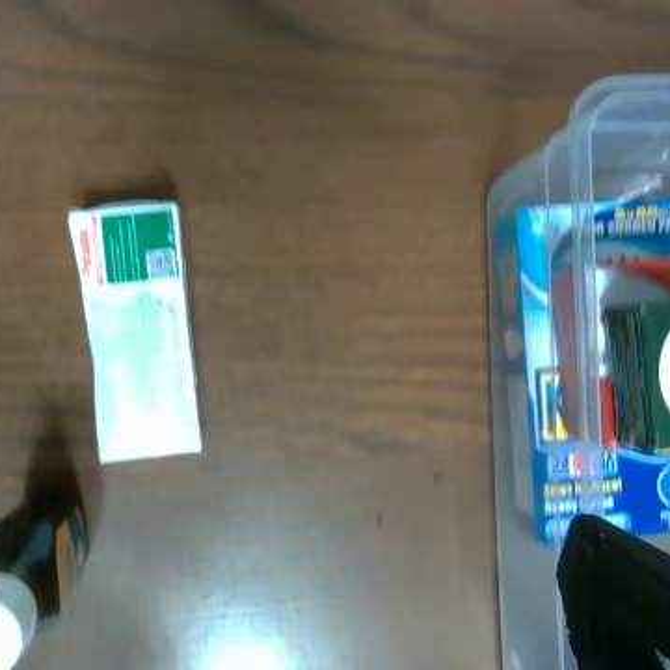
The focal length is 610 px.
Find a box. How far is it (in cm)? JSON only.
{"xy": [140, 334], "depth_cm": 28.8}
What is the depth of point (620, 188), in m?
0.32
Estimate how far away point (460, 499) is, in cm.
33.2
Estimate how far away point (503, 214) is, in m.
0.32
